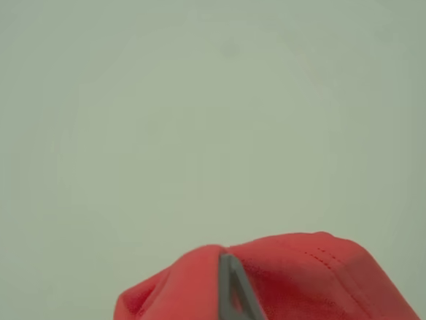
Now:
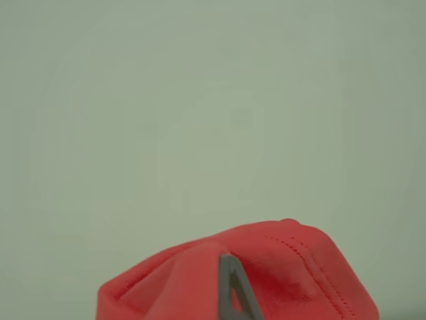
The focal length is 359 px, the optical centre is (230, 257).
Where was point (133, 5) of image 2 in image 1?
[267, 152]
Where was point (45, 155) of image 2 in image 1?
[227, 243]
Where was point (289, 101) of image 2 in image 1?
[372, 180]
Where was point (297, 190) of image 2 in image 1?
[393, 237]
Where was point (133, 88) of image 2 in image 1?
[272, 196]
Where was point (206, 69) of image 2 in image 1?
[313, 174]
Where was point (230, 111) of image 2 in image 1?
[333, 195]
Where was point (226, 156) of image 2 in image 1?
[335, 224]
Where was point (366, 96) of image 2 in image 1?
out of view
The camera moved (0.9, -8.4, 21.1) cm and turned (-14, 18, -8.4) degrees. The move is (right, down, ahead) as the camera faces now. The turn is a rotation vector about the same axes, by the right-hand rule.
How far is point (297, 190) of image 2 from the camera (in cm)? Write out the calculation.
Same point in image 1: (393, 237)
Lens distortion: small
Corrected for the turn = (393, 237) rotated by (14, -18, 8.4) degrees = (281, 167)
Shift in y = 167 - 190 = -23 px
Pixels from centre = 167 - 257 = -90 px
Depth = (focal length · move down - pixels from centre · move ahead) / shift = (359 · (-8.4) - (-90) · 21.1) / (-23) = (-3015.6 - (-1899)) / (-23) = -1116.6 / (-23) = 48.5 cm
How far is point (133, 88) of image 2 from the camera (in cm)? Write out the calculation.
Same point in image 1: (272, 196)
Lens distortion: small
Corrected for the turn = (272, 196) rotated by (14, -18, 8.4) degrees = (173, 97)
Shift in x = 173 - 133 = 40 px
Pixels from centre = 173 - 230 = -57 px
Depth = (focal length · move right - pixels from centre · move ahead) / shift = (359 · 0.9 - (-57) · 21.1) / 40 = (323.1 - (-1202.7)) / 40 = 1525.8 / 40 = 38.1 cm
